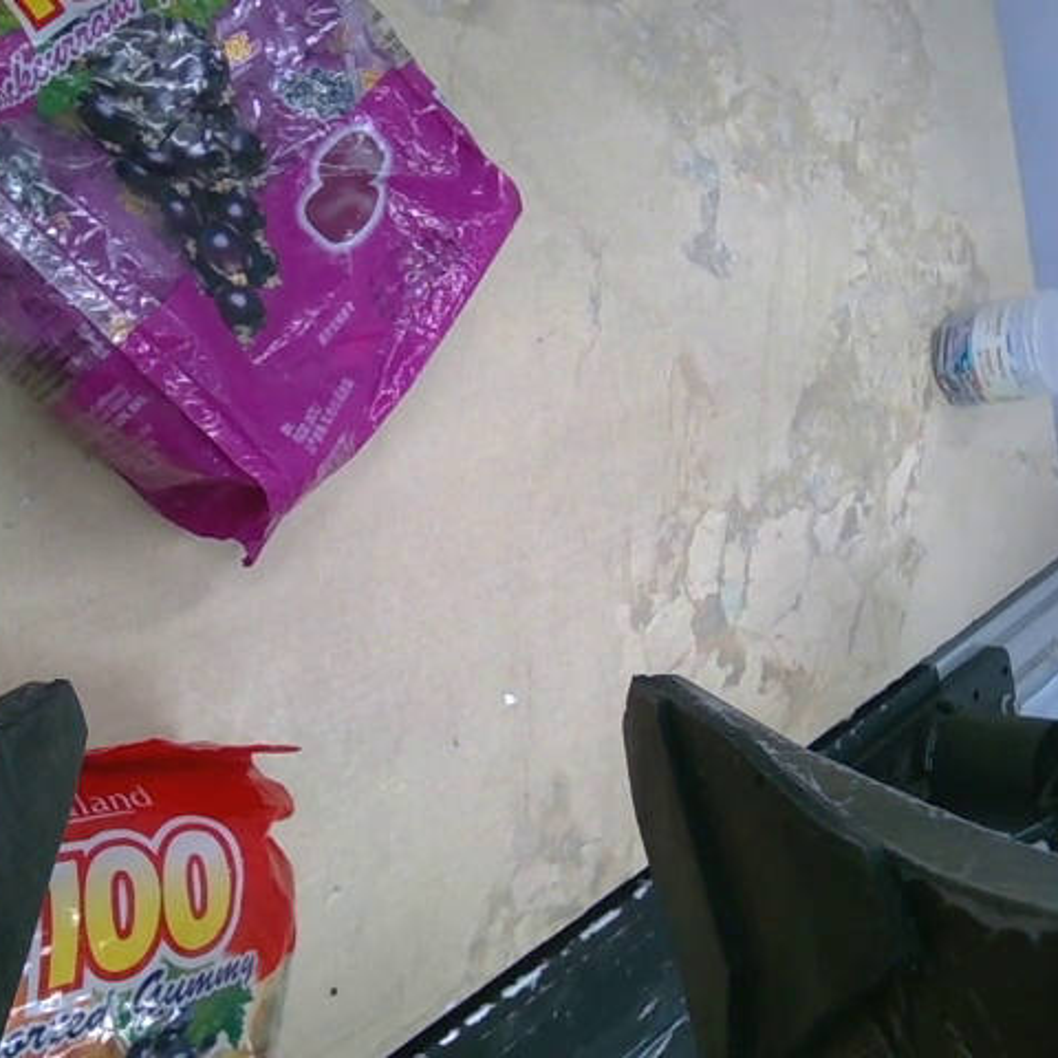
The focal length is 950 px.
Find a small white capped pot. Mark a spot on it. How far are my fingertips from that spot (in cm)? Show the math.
Where the fingertips would meet: pixel (354, 698), depth ≈ 14.8 cm
Small white capped pot: pixel (1006, 347), depth ≈ 52.4 cm
Ahead = object depth - fingertip depth = 52.4 - 14.8 = 37.6 cm
Right of the fingertips ≈ 34.4 cm
Down from the fingertips ≈ -13.1 cm
Total distance = √(ahead² + right² + down²) = √(37.6² + 34.4² + (-13.1)²) = 52.6 cm
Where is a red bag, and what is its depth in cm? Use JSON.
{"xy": [150, 904], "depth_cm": 20.0}
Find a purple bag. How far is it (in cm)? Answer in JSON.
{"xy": [139, 243], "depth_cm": 21.9}
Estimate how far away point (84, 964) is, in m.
0.186
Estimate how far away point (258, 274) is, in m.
0.247
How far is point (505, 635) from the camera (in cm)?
35.8
